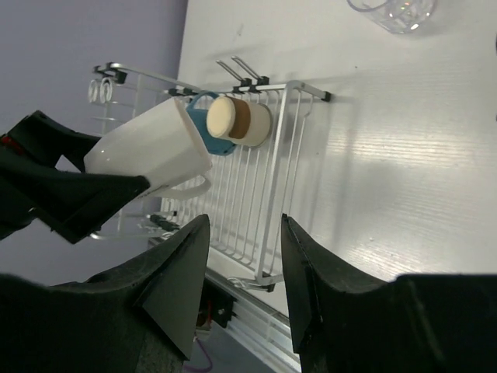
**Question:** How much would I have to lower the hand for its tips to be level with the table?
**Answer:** 31.2 cm

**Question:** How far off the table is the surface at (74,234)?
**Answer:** 33.7 cm

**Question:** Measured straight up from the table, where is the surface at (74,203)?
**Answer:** 34.0 cm

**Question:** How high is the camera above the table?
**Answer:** 41.3 cm

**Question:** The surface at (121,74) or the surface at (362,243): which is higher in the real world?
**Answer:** the surface at (121,74)

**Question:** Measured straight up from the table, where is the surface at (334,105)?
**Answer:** 0.0 cm

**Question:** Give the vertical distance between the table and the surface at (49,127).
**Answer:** 35.0 cm

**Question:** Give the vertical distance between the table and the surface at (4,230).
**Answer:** 38.2 cm

